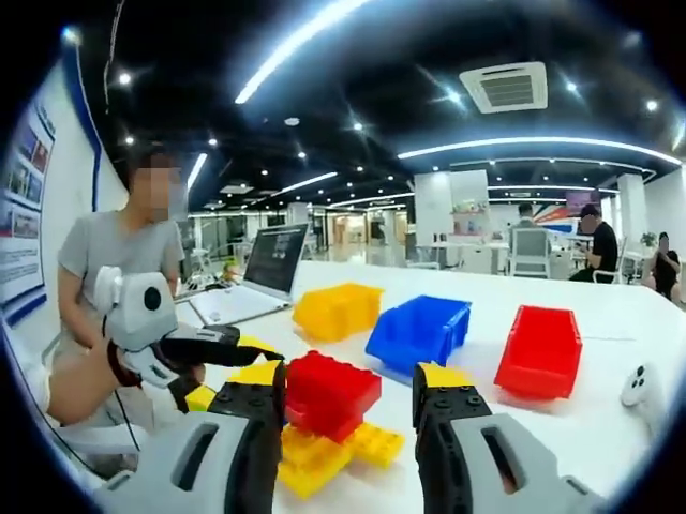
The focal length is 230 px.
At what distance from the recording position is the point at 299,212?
5054mm

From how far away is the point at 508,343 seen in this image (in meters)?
0.220

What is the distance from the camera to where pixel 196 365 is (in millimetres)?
180

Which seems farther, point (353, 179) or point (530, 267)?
point (353, 179)

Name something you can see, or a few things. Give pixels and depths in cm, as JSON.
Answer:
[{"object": "red blocks", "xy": [326, 394], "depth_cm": 12.2}]

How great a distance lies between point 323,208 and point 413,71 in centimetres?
363.6

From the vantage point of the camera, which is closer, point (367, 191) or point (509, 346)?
point (509, 346)

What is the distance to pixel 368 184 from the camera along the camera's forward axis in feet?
16.174

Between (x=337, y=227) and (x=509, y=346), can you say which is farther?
(x=337, y=227)

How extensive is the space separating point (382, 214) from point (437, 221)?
4.167 feet

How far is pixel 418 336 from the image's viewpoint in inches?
15.95

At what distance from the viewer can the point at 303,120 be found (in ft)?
9.096

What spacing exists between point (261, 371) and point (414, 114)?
3.357 metres

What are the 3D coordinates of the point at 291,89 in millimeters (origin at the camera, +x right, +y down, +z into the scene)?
(-668, -1984, 2035)

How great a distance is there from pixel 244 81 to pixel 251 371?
2743 millimetres

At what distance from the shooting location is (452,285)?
0.779m

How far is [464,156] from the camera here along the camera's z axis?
3.880m

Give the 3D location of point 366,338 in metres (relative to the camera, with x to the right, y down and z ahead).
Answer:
(0.035, 0.159, 0.426)
